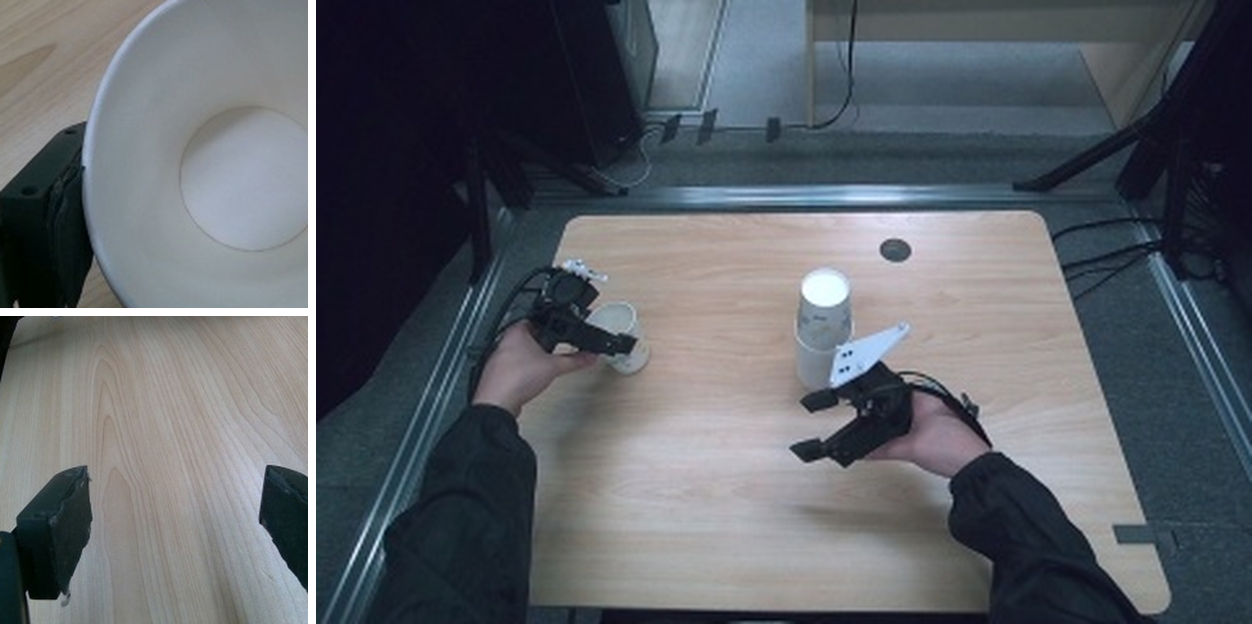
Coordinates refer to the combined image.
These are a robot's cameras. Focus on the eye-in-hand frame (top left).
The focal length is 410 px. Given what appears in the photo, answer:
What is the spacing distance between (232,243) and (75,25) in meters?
0.11

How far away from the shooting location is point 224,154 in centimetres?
14.3

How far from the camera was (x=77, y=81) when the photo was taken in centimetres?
16.6

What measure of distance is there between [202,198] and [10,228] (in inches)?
3.18

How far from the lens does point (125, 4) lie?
0.17m

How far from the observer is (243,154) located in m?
0.14

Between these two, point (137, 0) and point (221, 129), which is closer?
point (221, 129)

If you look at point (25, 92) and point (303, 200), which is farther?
point (25, 92)

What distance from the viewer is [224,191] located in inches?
5.55

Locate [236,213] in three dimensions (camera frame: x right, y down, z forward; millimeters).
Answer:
(29, 21, 138)

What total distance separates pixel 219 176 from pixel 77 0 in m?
0.09

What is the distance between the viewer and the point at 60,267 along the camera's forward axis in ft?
0.25

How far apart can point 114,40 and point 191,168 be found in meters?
0.06

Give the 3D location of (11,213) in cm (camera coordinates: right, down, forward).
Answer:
(-2.3, 1.0, 7.2)

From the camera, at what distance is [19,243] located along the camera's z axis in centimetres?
7.4

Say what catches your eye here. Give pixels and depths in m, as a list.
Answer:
- white paper cup (266, 168): 0.138 m

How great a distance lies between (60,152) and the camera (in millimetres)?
85

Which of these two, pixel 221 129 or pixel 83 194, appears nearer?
pixel 83 194
